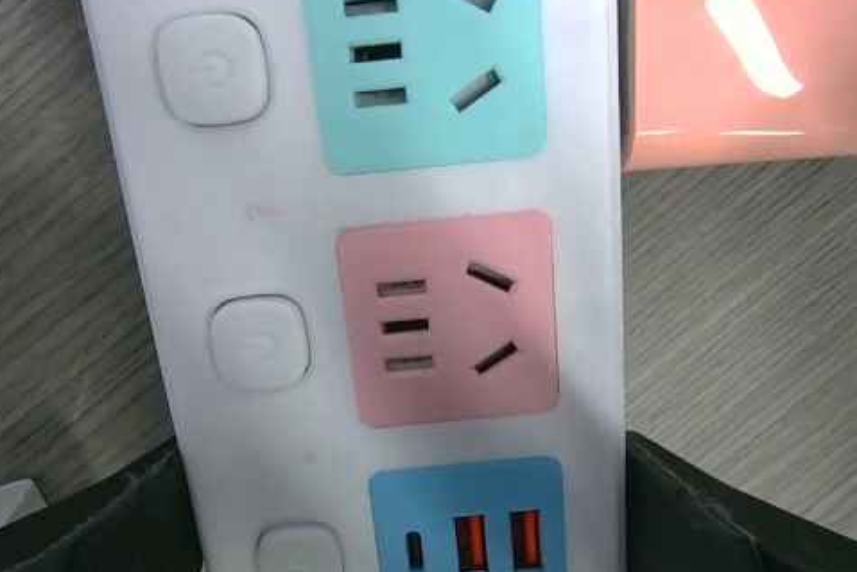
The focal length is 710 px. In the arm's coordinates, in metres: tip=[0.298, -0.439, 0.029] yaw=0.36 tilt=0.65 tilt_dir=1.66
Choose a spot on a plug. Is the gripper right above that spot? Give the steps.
Plug: at (766, 36)
Where the gripper would land: (417, 439)
Offset right in the picture ≈ 0.045 m
Offset up in the picture ≈ 0.075 m
Picture right, in the arm's axes = (cos(yaw), sin(yaw)) = (cos(0.36), sin(0.36)) = (0.936, 0.352)
Picture up, in the arm's axes = (-sin(yaw), cos(yaw)) = (-0.352, 0.936)
Move = offset right · picture right + offset up · picture up = 0.045 · (0.936, 0.352) + 0.075 · (-0.352, 0.936) = (0.016, 0.086) m
Target = tip + move = (0.298, -0.439) + (0.016, 0.086) = (0.314, -0.353) m
Distance to move = √(0.016² + 0.086²) = 0.087 m
Lined up (within 0.02 m)? 0.087 ≥ 0.02, so no
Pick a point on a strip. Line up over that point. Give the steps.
Strip: at (397, 278)
Where the gripper would land: (417, 439)
Offset right in the picture ≈ -0.009 m
Offset up in the picture ≈ 0.039 m
Picture right, in the arm's axes = (cos(yaw), sin(yaw)) = (cos(0.36), sin(0.36)) = (0.936, 0.352)
Picture up, in the arm's axes = (-sin(yaw), cos(yaw)) = (-0.352, 0.936)
Move = offset right · picture right + offset up · picture up = -0.009 · (0.936, 0.352) + 0.039 · (-0.352, 0.936) = (-0.022, 0.033) m
Target = tip + move = (0.298, -0.439) + (-0.022, 0.033) = (0.276, -0.406) m
Distance to move = √((-0.022)² + 0.033²) = 0.040 m
Lined up already (within 0.02 m)? 0.040 ≥ 0.02, so no
